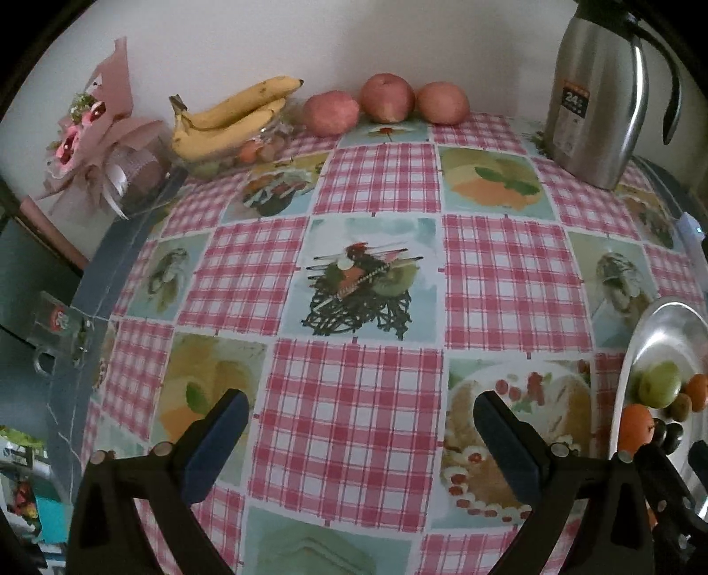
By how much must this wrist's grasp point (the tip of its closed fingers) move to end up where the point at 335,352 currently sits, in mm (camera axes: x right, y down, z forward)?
(-16, -6, 60)

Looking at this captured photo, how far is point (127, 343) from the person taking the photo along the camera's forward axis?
238mm

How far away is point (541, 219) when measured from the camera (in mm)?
206

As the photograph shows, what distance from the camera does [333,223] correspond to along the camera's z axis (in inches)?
9.63

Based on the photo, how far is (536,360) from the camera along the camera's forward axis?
15.9 centimetres

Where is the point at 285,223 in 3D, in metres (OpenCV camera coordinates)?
(-0.074, -0.089, 0.258)

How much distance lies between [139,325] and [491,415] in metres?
0.348

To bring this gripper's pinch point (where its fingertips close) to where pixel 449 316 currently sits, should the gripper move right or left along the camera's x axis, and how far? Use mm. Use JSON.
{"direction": "right", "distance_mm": 65}

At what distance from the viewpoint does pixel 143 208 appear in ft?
1.261

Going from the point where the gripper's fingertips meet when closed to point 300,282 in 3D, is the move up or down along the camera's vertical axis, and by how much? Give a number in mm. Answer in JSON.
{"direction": "up", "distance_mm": 59}

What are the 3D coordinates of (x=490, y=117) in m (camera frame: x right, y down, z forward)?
(0.201, -0.297, 0.301)

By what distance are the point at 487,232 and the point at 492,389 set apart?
0.434 feet

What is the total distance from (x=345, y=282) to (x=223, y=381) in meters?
0.129

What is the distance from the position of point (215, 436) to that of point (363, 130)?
0.391 m

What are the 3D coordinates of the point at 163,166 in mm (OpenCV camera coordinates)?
(-406, -302, 398)

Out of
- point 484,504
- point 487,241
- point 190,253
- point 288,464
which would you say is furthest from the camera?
point 190,253

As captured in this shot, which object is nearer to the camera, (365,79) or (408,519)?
(408,519)

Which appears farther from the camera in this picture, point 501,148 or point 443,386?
point 501,148

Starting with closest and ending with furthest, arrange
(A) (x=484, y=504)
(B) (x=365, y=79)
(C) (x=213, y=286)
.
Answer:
(A) (x=484, y=504) → (C) (x=213, y=286) → (B) (x=365, y=79)

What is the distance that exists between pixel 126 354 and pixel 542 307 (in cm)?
42.2

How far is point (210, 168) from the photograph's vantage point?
1.086 feet

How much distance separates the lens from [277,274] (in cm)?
23.2

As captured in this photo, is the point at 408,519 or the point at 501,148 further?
the point at 501,148

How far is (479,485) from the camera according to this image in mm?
133

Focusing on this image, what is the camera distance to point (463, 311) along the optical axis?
18.6cm

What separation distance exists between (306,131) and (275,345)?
0.346 m

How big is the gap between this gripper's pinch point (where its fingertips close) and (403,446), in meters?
0.063
